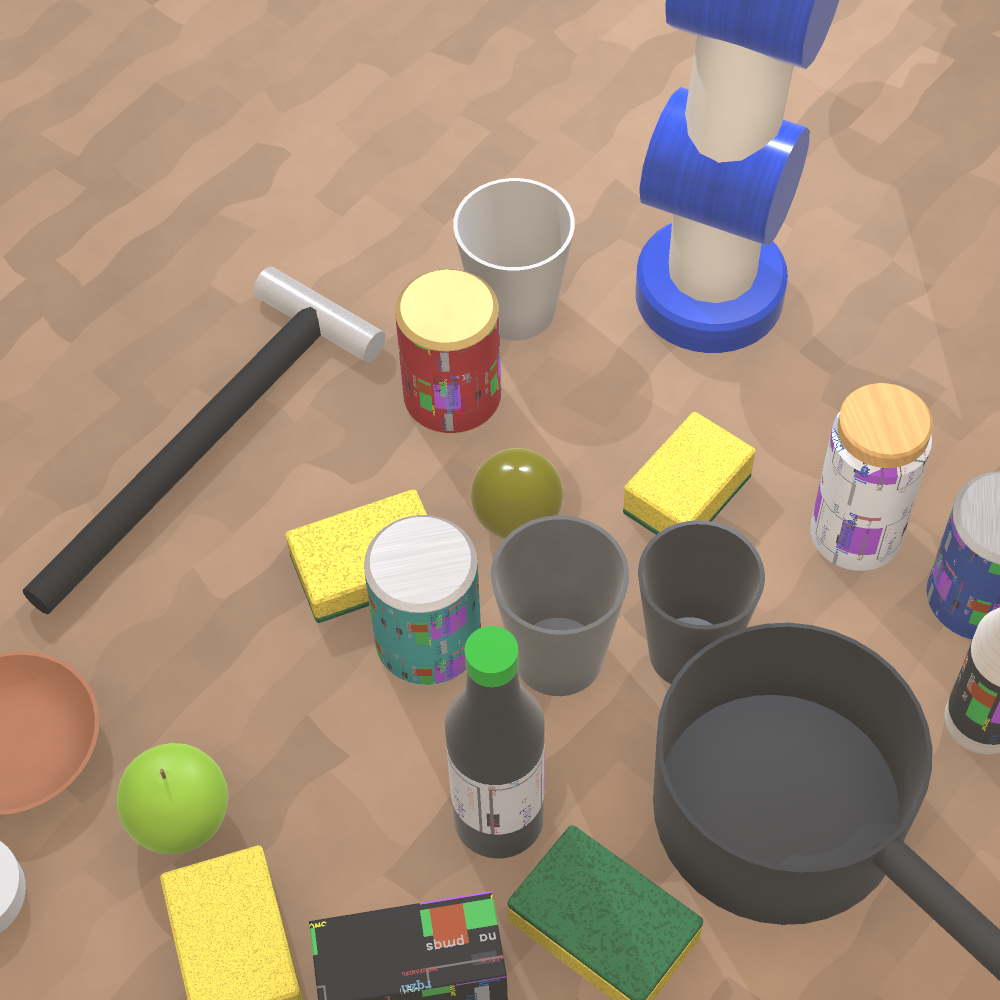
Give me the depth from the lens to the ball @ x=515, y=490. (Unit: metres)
1.32 m

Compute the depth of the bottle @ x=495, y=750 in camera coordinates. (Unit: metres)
1.12 m

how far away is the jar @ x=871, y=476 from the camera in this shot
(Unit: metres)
1.25 m

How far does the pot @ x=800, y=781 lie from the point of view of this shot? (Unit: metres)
1.26 m

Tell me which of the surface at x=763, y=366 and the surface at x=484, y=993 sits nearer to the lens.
the surface at x=484, y=993

